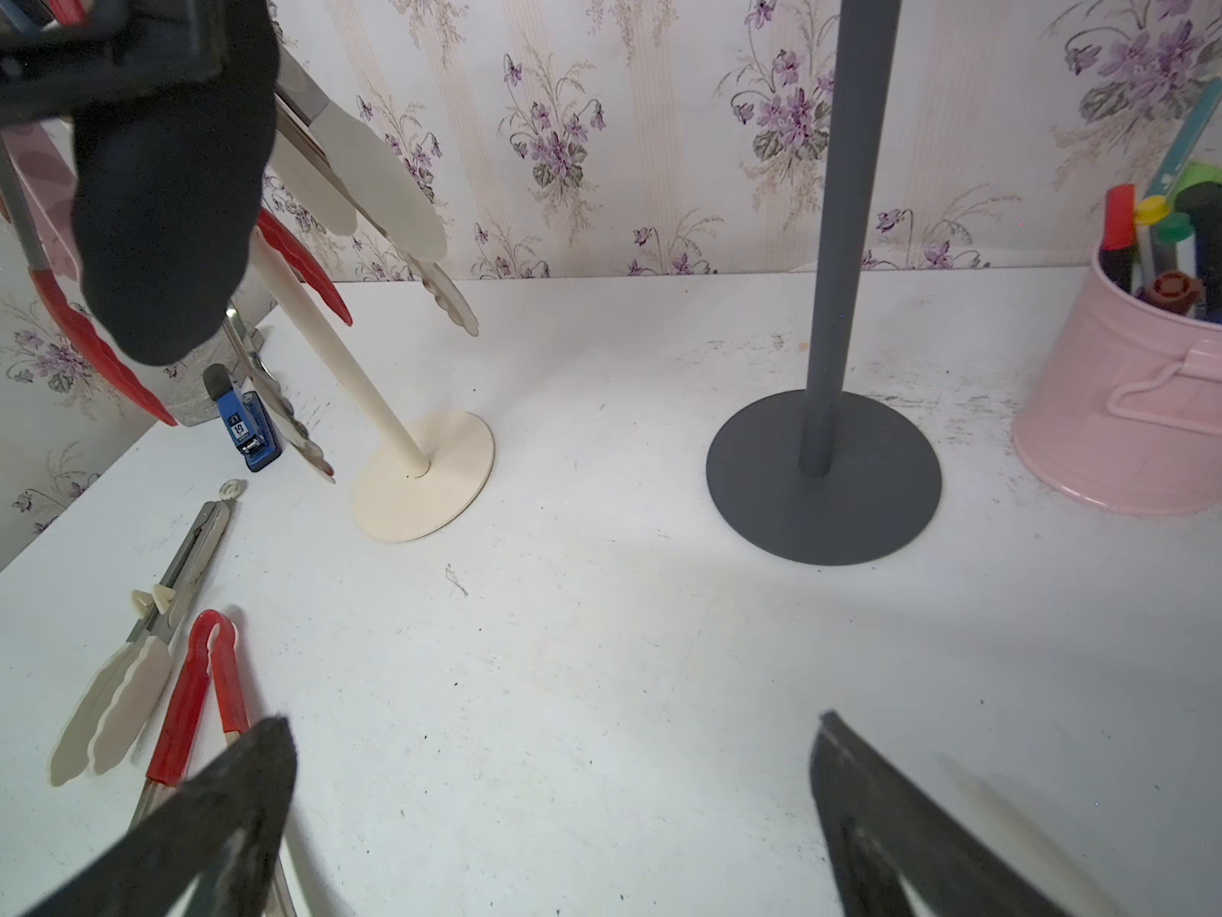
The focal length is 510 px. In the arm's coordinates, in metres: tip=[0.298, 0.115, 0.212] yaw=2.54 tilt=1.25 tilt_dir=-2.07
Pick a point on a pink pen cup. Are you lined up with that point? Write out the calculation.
Pink pen cup: pixel (1141, 428)
Spot straight below the gripper: (675, 895)
Error right in the image ≈ 0.256 m
Error up in the image ≈ 0.154 m
Image right, in the arm's axes = (cos(yaw), sin(yaw)) = (cos(2.54), sin(2.54)) = (-0.824, 0.566)
Image up, in the arm's axes = (-sin(yaw), cos(yaw)) = (-0.566, -0.824)
Move = error right × image right + error up × image up = 0.256 × (-0.824, 0.566) + 0.154 × (-0.566, -0.824) = (-0.298, 0.018) m
Goal = tip + move = (0.298, 0.115) + (-0.298, 0.018) = (0.000, 0.133) m
Distance to move = √((-0.298)² + 0.018²) = 0.299 m
Lined up (within 0.02 m)? 0.299 ≥ 0.02, so no
